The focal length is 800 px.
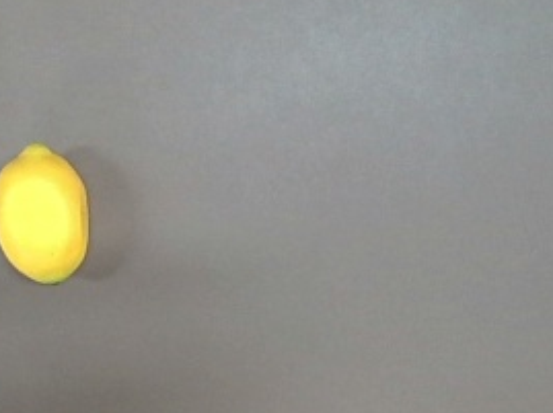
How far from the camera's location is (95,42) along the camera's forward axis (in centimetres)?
53.9

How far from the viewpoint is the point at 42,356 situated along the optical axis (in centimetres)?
55.3

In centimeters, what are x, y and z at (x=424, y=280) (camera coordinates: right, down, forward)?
(10.2, 5.3, 56.6)

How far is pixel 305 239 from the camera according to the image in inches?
21.98

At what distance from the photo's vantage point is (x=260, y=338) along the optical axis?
0.561 m

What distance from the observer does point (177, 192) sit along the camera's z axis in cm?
55.0

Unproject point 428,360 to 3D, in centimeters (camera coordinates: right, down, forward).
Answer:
(10.8, 11.1, 57.0)

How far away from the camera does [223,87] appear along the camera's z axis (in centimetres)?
54.7

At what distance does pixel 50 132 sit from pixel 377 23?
0.230 m

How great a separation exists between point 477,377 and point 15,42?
1.302ft

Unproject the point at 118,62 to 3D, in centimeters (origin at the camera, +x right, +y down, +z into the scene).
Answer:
(-10.7, -9.6, 54.2)

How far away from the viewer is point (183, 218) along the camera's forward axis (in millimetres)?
552

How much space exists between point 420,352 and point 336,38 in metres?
0.225

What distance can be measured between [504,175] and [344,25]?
149mm

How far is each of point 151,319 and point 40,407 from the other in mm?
106

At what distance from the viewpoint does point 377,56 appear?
55.2cm

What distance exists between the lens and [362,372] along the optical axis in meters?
0.568

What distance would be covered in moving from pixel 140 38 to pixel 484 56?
22.8 cm
